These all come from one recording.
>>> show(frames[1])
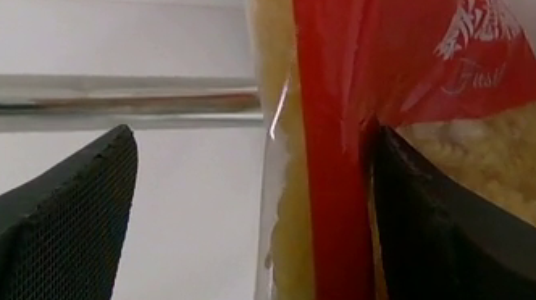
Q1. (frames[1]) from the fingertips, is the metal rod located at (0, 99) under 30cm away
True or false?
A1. true

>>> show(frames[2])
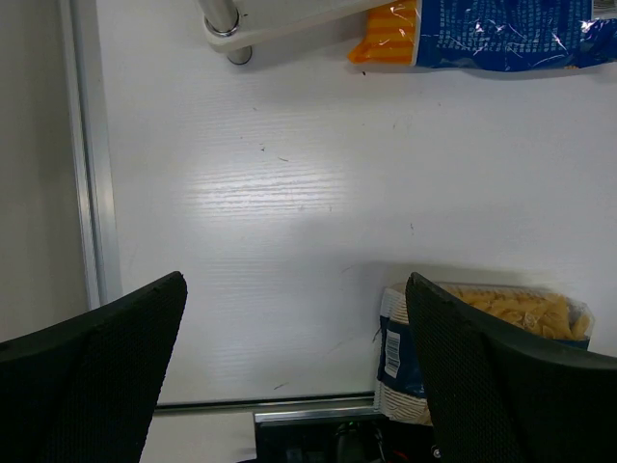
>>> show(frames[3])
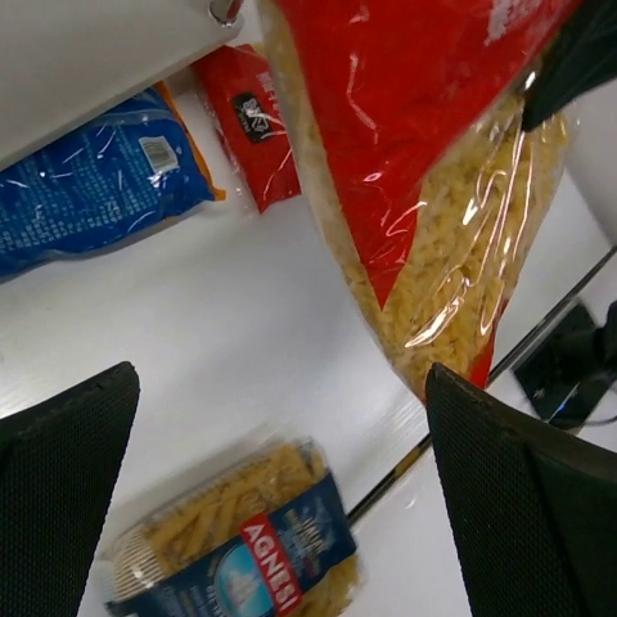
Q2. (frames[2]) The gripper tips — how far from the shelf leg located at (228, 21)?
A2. Distance is 23.8cm.

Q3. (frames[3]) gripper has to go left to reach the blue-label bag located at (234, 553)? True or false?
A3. true

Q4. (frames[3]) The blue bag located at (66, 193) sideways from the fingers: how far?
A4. 17.2cm left, roughly.

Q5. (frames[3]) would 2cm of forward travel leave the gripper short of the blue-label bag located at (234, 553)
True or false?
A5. false

